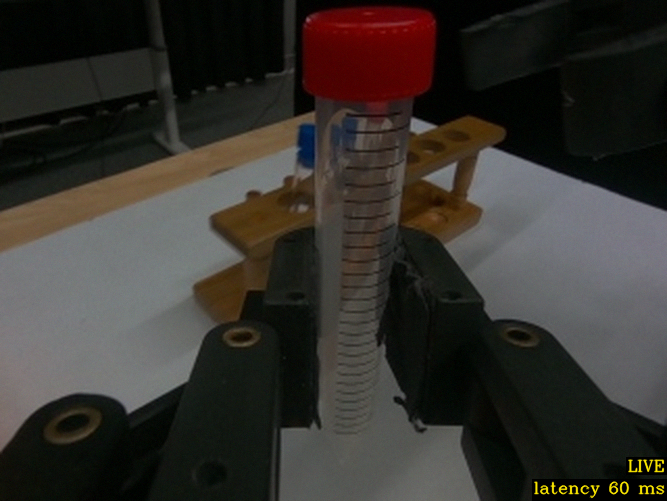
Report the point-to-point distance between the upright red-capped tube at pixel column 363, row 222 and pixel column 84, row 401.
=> Roughly 5.1 centimetres
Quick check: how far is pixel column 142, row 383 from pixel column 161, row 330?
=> Roughly 4.0 centimetres
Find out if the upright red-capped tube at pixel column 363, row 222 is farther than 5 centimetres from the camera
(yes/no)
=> Yes
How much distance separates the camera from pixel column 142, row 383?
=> Roughly 24.7 centimetres
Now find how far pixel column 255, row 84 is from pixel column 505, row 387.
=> Roughly 268.3 centimetres
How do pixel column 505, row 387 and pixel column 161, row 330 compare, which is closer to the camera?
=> Pixel column 505, row 387
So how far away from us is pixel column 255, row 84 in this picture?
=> Roughly 252.9 centimetres
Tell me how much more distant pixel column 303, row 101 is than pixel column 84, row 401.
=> Roughly 145.2 centimetres
